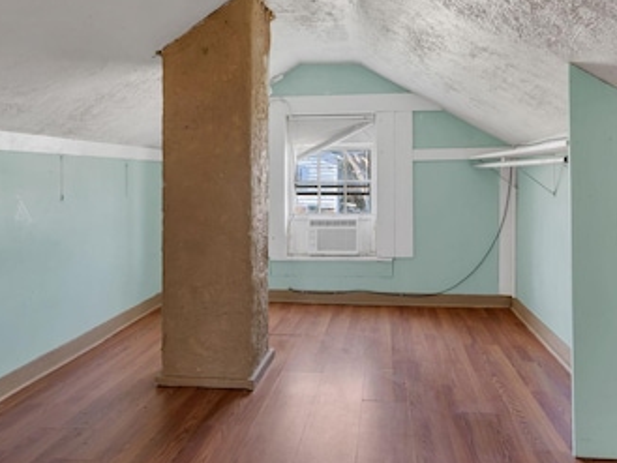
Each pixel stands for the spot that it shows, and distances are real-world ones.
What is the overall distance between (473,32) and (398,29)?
2.67 feet

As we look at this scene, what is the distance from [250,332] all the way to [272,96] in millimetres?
2762

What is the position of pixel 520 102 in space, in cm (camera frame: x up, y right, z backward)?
(71, 114, -354)

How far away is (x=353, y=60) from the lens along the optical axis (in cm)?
535

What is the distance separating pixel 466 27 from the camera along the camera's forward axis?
9.27ft

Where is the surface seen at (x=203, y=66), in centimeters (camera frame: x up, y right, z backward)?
(88, -56, -333)

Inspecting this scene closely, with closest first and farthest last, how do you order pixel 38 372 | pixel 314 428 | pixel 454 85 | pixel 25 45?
pixel 25 45
pixel 314 428
pixel 38 372
pixel 454 85

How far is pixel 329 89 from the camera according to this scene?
5.51 m

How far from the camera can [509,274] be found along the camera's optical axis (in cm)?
548

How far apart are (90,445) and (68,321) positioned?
50.4 inches

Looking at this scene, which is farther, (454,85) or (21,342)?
(454,85)

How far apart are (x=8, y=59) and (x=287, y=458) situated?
1.93 metres

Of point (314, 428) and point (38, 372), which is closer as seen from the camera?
point (314, 428)

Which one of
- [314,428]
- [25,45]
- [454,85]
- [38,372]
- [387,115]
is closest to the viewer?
[25,45]

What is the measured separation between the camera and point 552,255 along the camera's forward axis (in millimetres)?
4247

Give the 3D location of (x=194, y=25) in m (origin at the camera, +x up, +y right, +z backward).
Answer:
(1.09, -0.61, -3.27)

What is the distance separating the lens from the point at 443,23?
2.98 metres

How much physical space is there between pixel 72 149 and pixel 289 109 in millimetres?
2259

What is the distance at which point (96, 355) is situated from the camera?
12.9ft

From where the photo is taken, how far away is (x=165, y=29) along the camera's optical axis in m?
3.13

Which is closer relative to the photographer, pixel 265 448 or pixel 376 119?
pixel 265 448

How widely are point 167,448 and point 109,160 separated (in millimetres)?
2257

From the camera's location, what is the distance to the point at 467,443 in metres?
2.80
